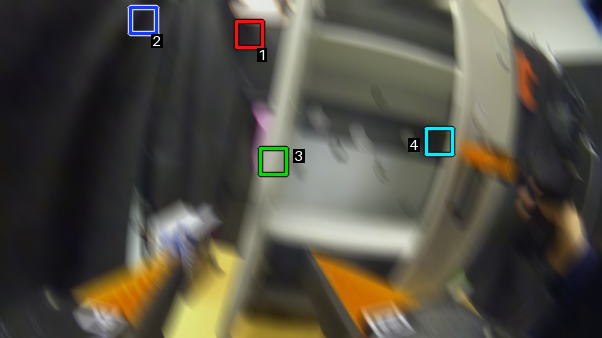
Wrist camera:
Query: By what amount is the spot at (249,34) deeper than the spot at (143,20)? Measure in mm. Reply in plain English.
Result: The front-to-back separation from the spot at (143,20) back to the spot at (249,34) is 221 mm.
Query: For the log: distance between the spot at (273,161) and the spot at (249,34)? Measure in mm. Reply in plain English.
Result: The 3D distance between the spot at (273,161) and the spot at (249,34) comes to 667 mm.
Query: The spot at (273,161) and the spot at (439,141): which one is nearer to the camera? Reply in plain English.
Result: Of the spot at (273,161) and the spot at (439,141), the camera is closer to the spot at (273,161).
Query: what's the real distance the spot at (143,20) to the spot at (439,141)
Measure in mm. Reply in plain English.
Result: distance from the spot at (143,20) to the spot at (439,141) is roughly 916 mm
